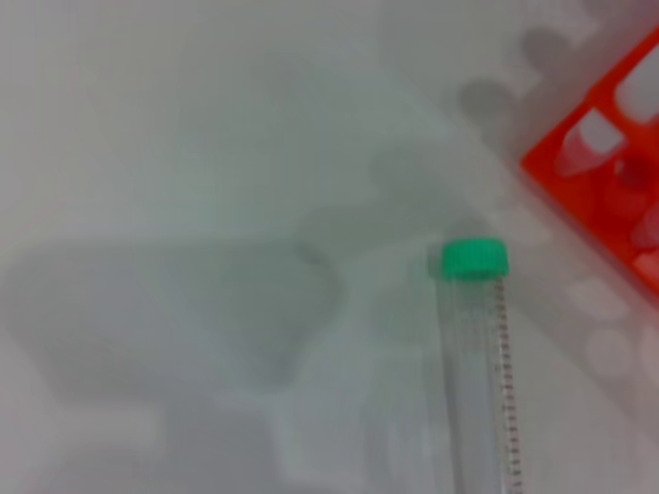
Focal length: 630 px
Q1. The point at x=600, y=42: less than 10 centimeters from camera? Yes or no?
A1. No.

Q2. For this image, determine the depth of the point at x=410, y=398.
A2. 20.4 centimeters.

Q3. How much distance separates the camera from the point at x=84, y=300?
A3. 19.9 centimeters.

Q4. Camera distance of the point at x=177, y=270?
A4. 20.6 centimeters.

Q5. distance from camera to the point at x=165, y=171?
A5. 21.4 centimeters.

